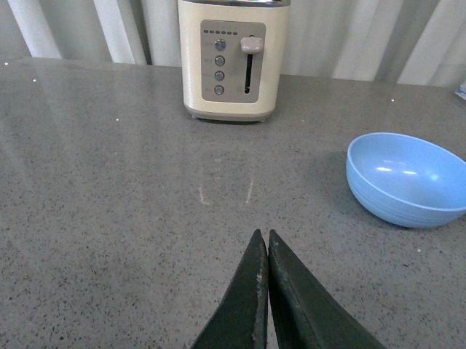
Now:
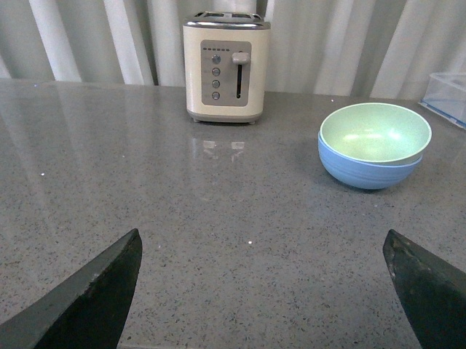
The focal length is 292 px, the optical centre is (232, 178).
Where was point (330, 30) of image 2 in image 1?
[357, 1]
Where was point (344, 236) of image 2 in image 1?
[384, 303]
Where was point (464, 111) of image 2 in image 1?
out of view
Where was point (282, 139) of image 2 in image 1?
[298, 144]
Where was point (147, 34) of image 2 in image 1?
[137, 2]
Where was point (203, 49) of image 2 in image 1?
[204, 31]
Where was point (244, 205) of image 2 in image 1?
hidden
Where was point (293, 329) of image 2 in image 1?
out of view
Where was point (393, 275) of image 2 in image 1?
on the gripper
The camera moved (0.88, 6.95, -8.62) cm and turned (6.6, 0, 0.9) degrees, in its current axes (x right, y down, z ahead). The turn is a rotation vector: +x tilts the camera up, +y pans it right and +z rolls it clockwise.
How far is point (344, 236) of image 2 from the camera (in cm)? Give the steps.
Match in image 1: (384, 303)
Lens distortion: small
Corrected for the turn = (384, 303) rotated by (-6.6, 0, -0.9) degrees = (395, 342)
Disparity in y = 342 - 236 = 106 px
Pixels from centre = 342 - 178 = 164 px
Depth = (focal length * move down - pixels from centre * move ahead) / disparity = (292 * 6.95 - 164 * (-8.62)) / 106 = (2029.4 - (-1413.68)) / 106 = 3443.08 / 106 = 32.5 cm
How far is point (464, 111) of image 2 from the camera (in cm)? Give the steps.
Match in image 1: out of view, so can't triangulate
Depth by eye ~ 61.1 cm
